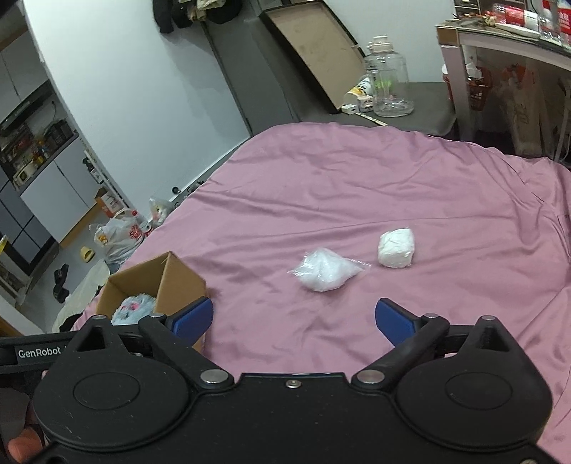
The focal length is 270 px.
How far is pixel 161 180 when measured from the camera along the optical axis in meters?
1.39

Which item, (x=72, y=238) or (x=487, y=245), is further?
(x=72, y=238)

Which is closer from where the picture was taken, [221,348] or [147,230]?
[221,348]

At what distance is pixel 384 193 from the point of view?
397 millimetres

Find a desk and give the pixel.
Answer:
(500,39)

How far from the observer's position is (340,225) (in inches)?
15.03

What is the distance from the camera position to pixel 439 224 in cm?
31.8

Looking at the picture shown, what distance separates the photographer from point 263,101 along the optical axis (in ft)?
4.70

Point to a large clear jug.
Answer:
(390, 85)

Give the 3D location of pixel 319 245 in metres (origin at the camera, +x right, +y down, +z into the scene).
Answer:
(0.036, 0.014, 0.365)

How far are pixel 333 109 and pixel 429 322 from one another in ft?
2.60

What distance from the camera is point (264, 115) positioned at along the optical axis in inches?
59.86

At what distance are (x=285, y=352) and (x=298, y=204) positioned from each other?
0.25m

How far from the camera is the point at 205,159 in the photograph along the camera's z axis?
5.131 feet

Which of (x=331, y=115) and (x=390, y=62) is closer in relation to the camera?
(x=390, y=62)

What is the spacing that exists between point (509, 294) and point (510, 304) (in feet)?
0.04

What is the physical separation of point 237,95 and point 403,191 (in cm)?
150.7

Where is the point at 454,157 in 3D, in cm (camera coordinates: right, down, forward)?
(27.1, -13.1, 37.7)

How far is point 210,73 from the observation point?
136.5 centimetres
